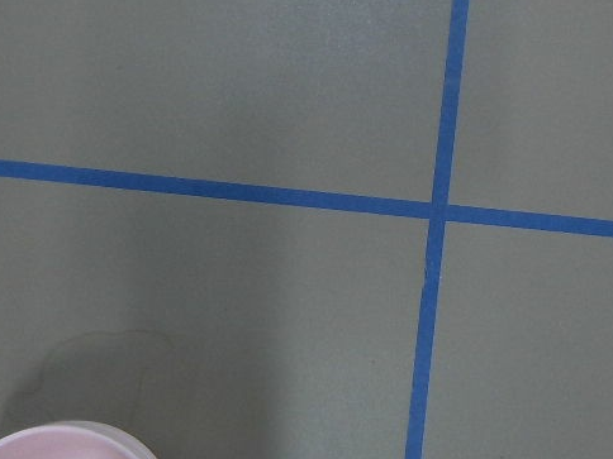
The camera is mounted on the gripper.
[request] depth from camera for the point at (562, 137)
[cm] Use a full sentence.
[reply] Looking through the camera, the point at (562, 137) is about 35.0 centimeters away.
[request] what depth is the point at (460, 436) at
[cm] Use a full sentence.
[reply] The distance from the camera to the point at (460, 436) is 35.2 centimeters.
[request] What is the distance between the camera and the point at (253, 401) (cm)? Use a full sentence.
[reply] The range from the camera to the point at (253, 401) is 35.6 centimeters.
